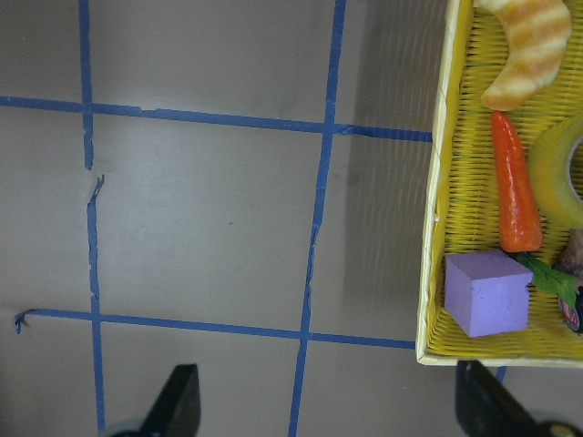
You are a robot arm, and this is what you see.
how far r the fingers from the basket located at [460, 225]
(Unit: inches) Approx. 12.9 inches.
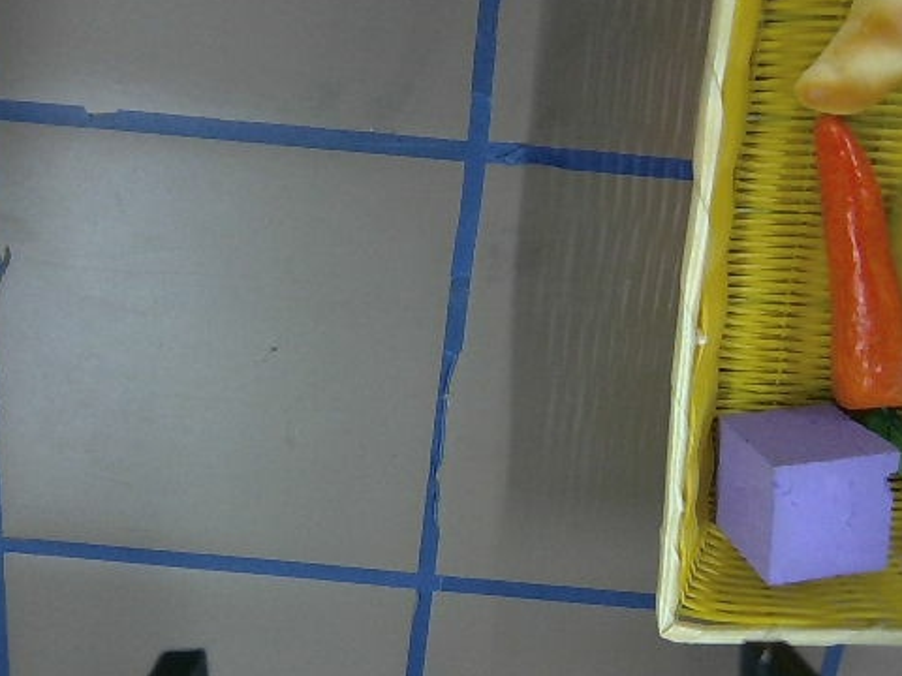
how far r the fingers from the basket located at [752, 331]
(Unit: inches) Approx. 12.8 inches.
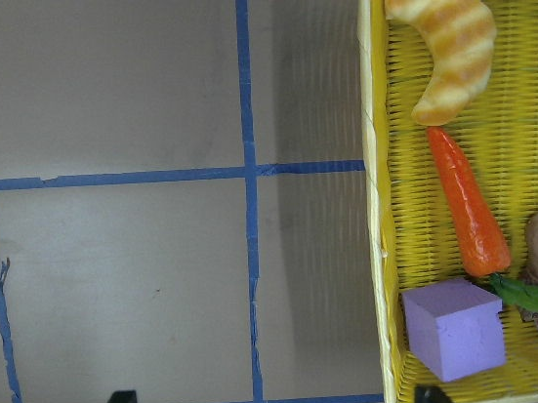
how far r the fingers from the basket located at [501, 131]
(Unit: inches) Approx. 14.2 inches.
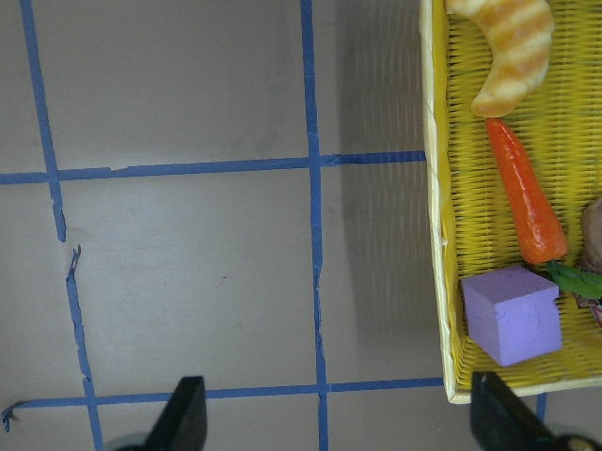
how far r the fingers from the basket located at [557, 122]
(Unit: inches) Approx. 14.2 inches.
